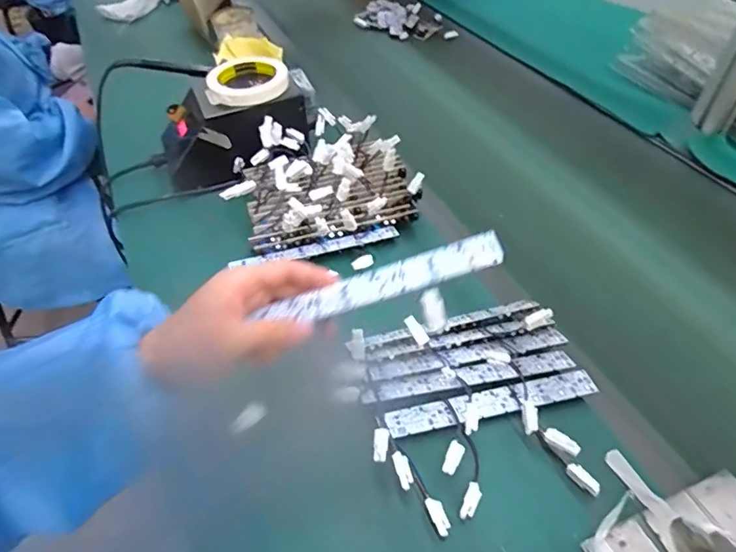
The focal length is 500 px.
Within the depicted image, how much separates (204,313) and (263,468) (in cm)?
13.9

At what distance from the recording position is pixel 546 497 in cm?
38.2

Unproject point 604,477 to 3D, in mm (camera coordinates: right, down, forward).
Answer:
(185, 158, 394)

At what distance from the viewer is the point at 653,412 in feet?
1.97

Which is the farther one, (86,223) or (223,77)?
(86,223)

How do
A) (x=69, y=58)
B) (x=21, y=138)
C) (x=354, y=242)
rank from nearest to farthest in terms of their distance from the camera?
(x=354, y=242) → (x=21, y=138) → (x=69, y=58)

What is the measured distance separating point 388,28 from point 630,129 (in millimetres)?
521

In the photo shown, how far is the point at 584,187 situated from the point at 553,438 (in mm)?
510

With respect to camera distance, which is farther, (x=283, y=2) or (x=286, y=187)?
(x=283, y=2)

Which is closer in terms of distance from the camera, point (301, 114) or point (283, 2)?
point (301, 114)

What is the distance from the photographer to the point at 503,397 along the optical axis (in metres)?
0.43

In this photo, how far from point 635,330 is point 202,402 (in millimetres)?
554

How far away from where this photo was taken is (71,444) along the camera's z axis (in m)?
0.35

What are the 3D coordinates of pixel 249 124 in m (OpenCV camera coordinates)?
(-0.151, -0.191, 0.622)

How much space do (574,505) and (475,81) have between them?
770 millimetres

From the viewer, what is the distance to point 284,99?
0.62 m

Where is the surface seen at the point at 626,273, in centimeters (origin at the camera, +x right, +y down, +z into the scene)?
(36.2, -0.4, 70.7)

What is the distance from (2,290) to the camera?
1018 millimetres

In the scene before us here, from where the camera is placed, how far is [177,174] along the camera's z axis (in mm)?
630

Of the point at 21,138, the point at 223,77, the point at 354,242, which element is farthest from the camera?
the point at 21,138

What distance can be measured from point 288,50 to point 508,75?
464mm

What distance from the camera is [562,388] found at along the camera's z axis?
0.44m

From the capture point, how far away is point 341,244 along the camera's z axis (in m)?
0.56
